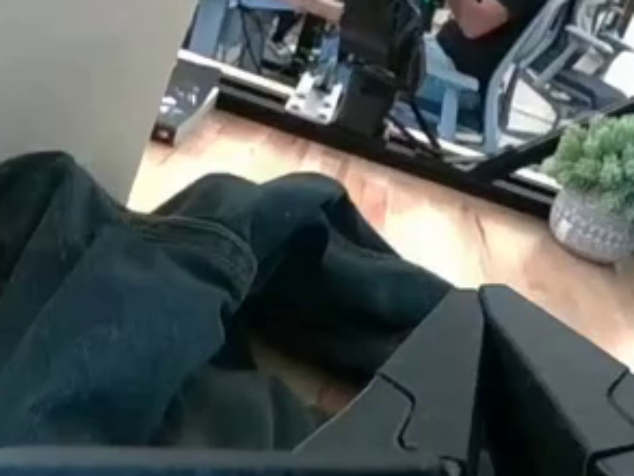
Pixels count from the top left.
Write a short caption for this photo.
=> Dark fabric near black gripper jaws
Tell me: the spot at (x=587, y=126) or the spot at (x=405, y=319), which is nearer the camera?
=> spot at (x=405, y=319)
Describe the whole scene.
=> Rumpled dark fabric, possibly a pair of jeans, fills the left and middle of the view, with black gripper jaws at the lower right. Behind it is a light wood-toned surface with a green plant in a grey textured pot at the right. At the top, part of a person can be seen near an office-style chair and some black equipment.
How far is the point @ (x=446, y=239) from where the picture was taken in millimeters? Just the number.
=> 677
Depth of the spot at (x=278, y=104) from the viewer in millimeters? Just the number.
=> 827
Pick the farther one: the spot at (x=159, y=466) or the spot at (x=286, y=167).
=> spot at (x=286, y=167)
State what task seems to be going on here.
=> A gripper seems to be handling, or about to handle, a dark piece of clothing or cloth.
